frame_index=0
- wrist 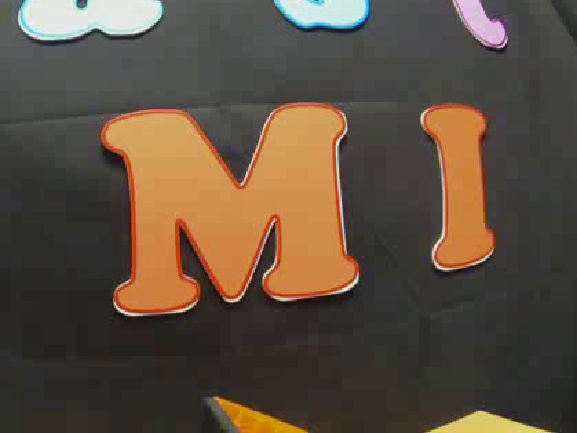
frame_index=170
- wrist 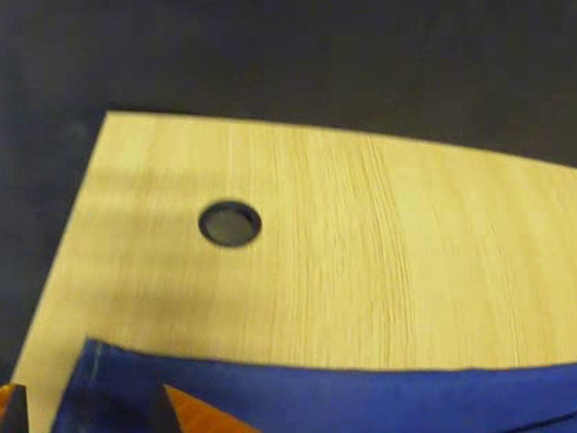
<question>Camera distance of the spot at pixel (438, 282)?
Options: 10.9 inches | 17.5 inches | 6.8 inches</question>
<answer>17.5 inches</answer>
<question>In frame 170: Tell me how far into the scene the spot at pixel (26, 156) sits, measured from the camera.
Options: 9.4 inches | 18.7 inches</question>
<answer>18.7 inches</answer>
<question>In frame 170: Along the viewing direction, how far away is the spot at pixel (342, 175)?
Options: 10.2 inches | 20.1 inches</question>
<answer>20.1 inches</answer>
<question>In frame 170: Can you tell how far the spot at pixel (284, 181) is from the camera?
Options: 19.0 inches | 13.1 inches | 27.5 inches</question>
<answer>19.0 inches</answer>
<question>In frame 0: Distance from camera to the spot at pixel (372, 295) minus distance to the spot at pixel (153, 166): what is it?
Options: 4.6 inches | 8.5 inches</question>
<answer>4.6 inches</answer>
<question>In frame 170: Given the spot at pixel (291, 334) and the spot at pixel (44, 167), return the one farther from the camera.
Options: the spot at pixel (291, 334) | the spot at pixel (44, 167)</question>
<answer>the spot at pixel (44, 167)</answer>
